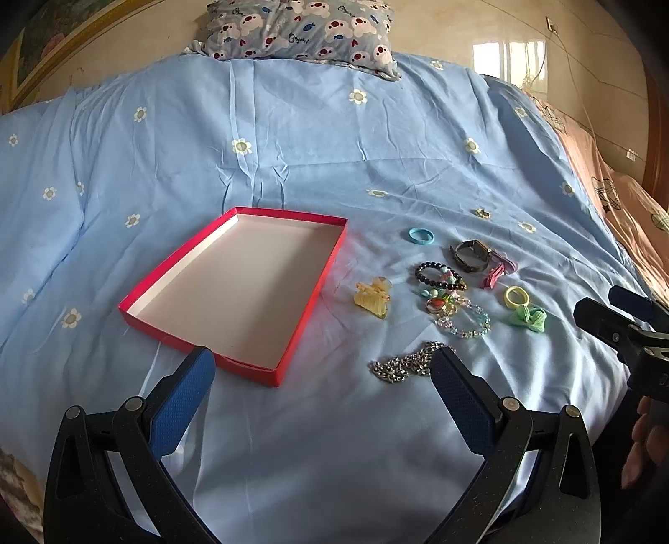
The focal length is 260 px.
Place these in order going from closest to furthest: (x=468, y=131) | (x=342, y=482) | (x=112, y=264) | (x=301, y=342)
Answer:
(x=342, y=482) → (x=301, y=342) → (x=112, y=264) → (x=468, y=131)

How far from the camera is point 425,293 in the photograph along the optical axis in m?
0.284

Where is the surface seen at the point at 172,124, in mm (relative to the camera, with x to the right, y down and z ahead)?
(-373, -376, 481)

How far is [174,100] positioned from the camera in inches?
18.04

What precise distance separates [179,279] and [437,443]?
351mm

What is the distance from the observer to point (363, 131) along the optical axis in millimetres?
564

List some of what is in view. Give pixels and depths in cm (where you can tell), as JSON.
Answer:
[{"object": "silver chain", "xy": [401, 364]}, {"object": "red box", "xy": [305, 317], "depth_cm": 24.7}, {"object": "bed", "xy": [292, 167], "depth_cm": 55.8}]

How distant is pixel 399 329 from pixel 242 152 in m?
0.506

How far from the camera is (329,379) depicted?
8.23 inches

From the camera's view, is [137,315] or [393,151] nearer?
[137,315]

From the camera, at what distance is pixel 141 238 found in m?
0.451

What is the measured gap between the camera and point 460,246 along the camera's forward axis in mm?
351

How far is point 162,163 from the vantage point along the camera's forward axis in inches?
20.15

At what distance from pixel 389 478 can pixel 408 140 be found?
66.7cm

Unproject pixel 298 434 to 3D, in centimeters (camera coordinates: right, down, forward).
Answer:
(-1.8, 12.0, 16.8)

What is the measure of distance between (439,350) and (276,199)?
47.6 centimetres

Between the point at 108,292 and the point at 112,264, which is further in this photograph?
the point at 112,264

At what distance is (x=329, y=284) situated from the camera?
0.313m
